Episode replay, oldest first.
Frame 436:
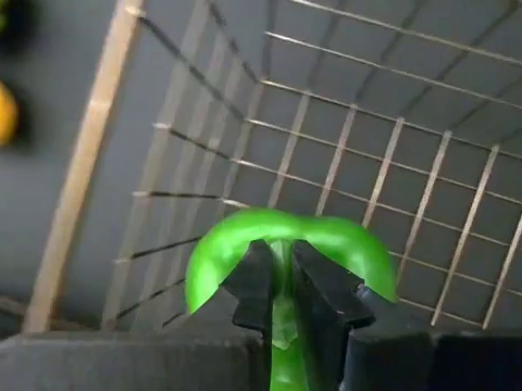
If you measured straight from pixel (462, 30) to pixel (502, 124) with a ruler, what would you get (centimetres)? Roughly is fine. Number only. 6
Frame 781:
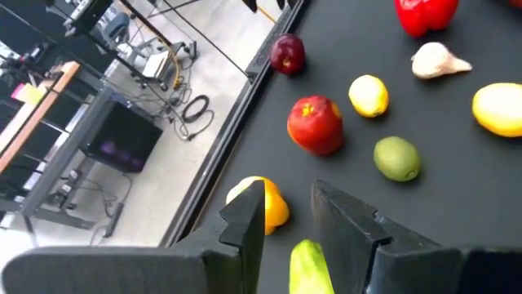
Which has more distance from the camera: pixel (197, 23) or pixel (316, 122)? pixel (197, 23)
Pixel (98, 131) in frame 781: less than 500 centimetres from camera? Yep
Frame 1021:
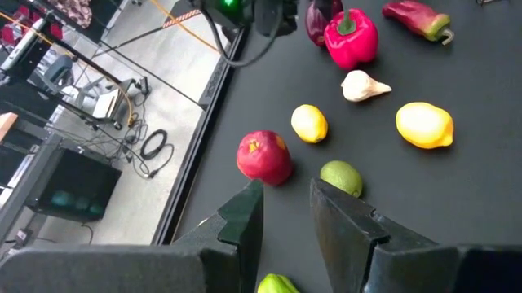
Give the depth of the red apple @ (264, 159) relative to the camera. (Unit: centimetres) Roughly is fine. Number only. 36
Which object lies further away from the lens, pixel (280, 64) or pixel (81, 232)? pixel (81, 232)
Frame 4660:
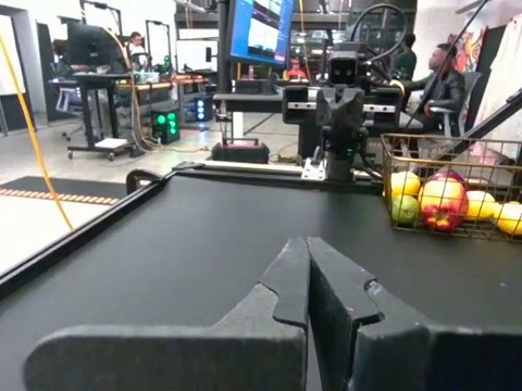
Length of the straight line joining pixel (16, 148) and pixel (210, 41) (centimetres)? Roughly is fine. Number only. 271
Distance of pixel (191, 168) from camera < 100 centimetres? Yep
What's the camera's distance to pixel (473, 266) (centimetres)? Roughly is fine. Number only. 43
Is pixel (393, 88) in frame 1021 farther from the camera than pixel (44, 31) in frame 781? Nope
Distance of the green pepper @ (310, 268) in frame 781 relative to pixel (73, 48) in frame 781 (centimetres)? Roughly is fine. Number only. 366
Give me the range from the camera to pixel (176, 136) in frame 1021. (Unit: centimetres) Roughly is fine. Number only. 219
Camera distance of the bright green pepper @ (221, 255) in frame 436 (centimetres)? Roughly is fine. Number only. 11
